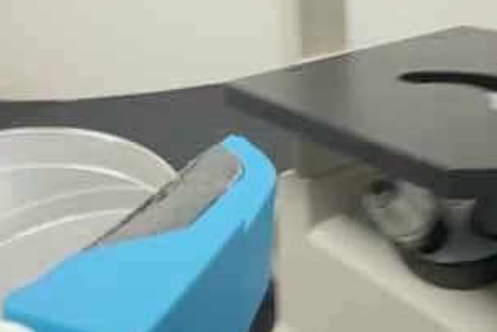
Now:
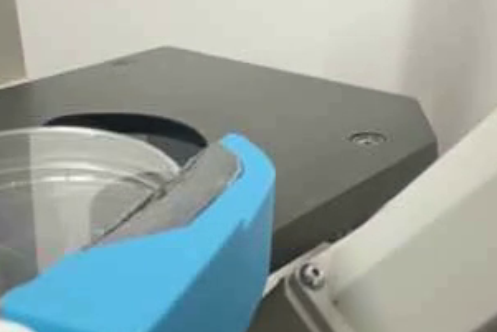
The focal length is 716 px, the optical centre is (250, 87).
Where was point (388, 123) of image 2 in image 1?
out of view
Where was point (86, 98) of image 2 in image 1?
[419, 60]
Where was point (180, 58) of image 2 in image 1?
[486, 34]
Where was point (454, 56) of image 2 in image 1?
out of view
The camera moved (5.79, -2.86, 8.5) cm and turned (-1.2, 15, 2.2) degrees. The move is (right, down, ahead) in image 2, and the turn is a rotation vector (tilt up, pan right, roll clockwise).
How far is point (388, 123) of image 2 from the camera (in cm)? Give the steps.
In image 1: out of view, so can't triangulate
Depth by eye ≈ 26.1 cm
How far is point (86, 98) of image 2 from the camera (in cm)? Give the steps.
In image 1: (419, 60)
Lens distortion: small
With the camera's turn undone = (419, 60) rotated by (1.2, -15, -2.2) degrees = (227, 43)
Parallax in x = 227 - 86 = 141 px
Pixels from centre = 227 - 250 = -23 px
Depth = (focal length × move right - pixels from centre × move ahead) / parallax = (716 × 5.79 - (-23) × 8.5) / 141 = (4145.64 - (-195.5)) / 141 = 4341.14 / 141 = 30.8 cm
